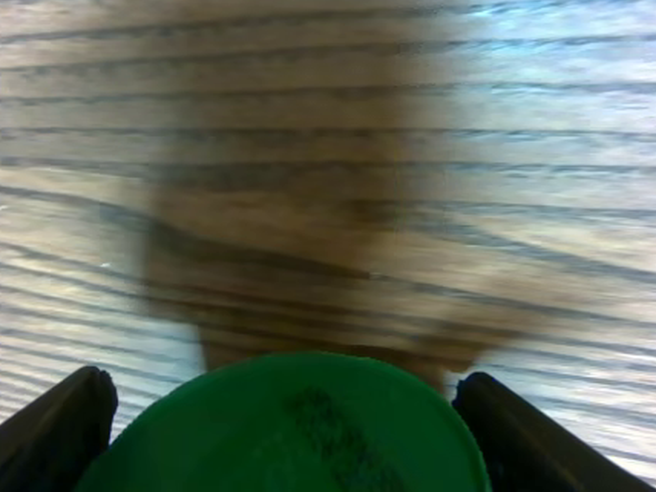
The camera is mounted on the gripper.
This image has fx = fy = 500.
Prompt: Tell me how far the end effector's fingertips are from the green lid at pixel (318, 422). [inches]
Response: 0.8

